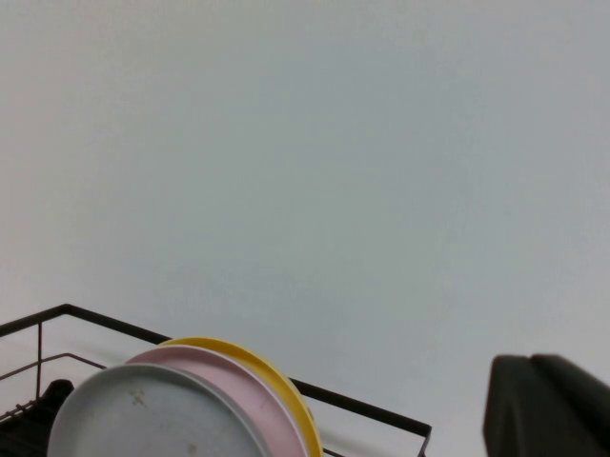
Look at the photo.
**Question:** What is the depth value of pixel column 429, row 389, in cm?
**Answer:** 56.8 cm

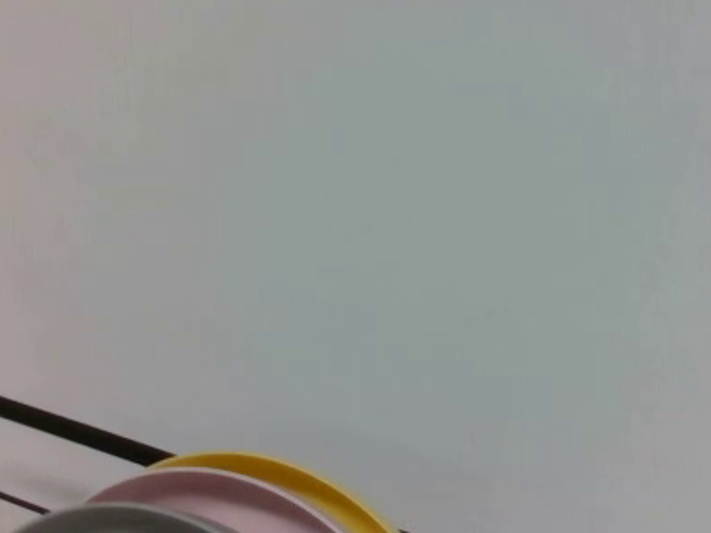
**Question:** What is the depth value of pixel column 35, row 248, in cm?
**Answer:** 68.5 cm

